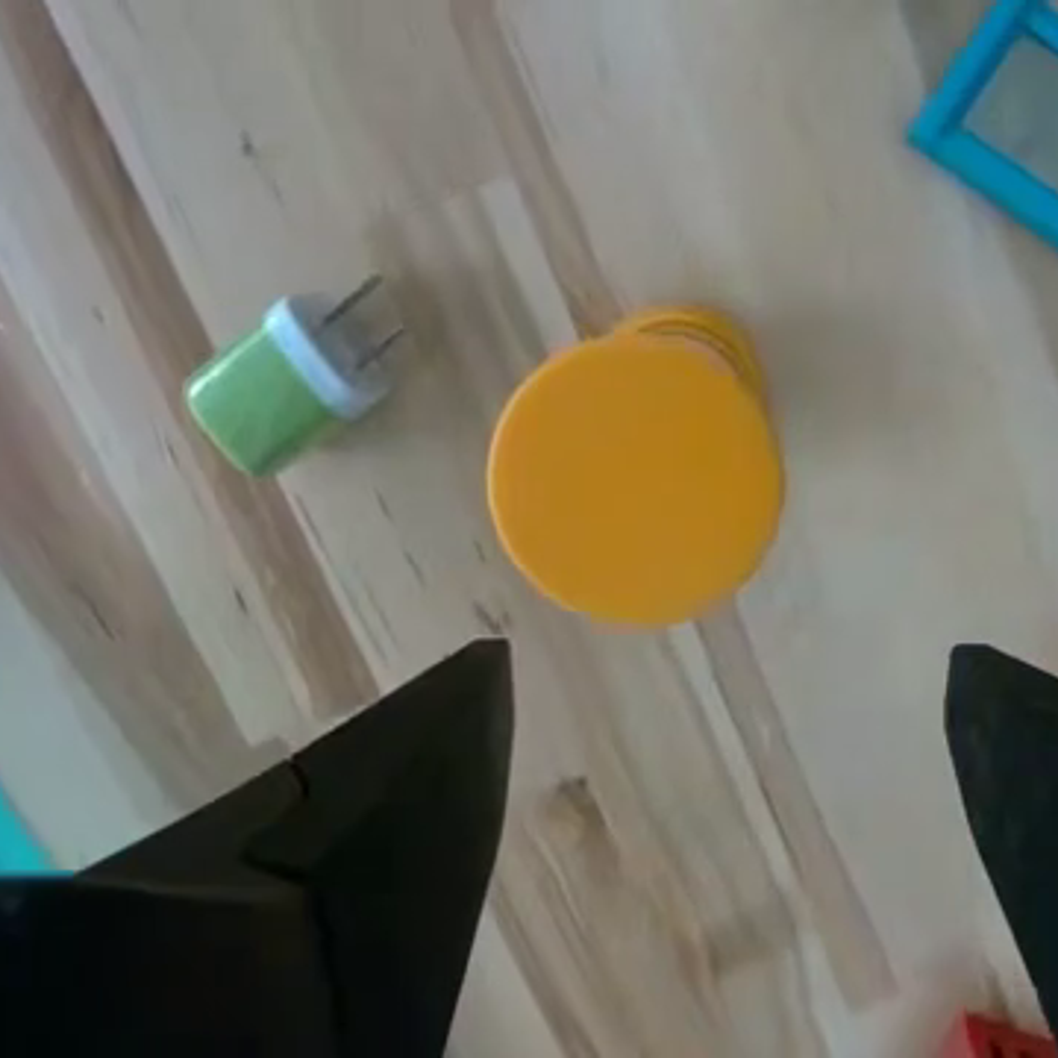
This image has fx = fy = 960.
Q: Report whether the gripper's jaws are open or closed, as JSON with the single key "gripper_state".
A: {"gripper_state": "open"}
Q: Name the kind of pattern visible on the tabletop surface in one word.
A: Woodgrain
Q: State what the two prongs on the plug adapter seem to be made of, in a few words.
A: Shiny metal
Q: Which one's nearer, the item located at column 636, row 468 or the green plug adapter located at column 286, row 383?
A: The item located at column 636, row 468.
